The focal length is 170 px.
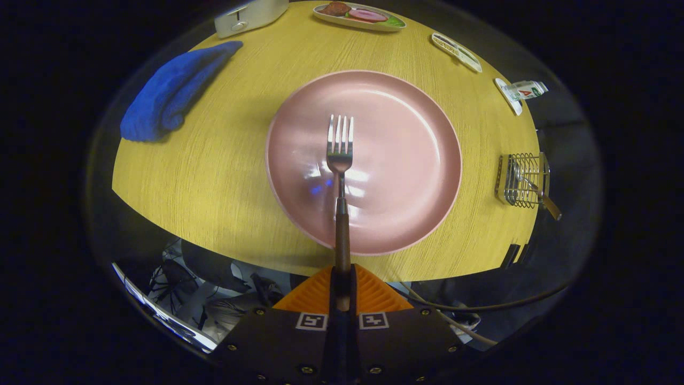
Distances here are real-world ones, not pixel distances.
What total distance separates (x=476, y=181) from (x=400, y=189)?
15.2 centimetres

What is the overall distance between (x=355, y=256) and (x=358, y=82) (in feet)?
0.72

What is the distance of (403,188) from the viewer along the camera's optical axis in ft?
0.58

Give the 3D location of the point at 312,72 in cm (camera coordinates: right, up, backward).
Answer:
(-4.3, 17.7, -16.1)

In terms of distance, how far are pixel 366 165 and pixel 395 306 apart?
14.3 centimetres

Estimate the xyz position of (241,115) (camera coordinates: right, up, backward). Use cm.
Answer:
(-12.1, 10.5, -15.0)

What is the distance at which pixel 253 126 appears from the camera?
0.15m

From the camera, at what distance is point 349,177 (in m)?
0.17

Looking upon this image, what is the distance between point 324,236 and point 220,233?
0.396ft

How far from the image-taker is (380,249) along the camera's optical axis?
157mm

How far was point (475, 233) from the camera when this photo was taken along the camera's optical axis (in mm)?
220

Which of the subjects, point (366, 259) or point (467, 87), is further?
point (467, 87)

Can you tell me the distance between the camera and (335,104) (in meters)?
0.16

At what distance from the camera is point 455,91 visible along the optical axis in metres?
0.20

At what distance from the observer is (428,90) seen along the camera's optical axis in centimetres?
19.3

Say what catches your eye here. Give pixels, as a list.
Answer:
- spoon (537, 191)
- small carton (526, 89)

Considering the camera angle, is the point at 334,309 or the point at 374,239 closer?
the point at 334,309
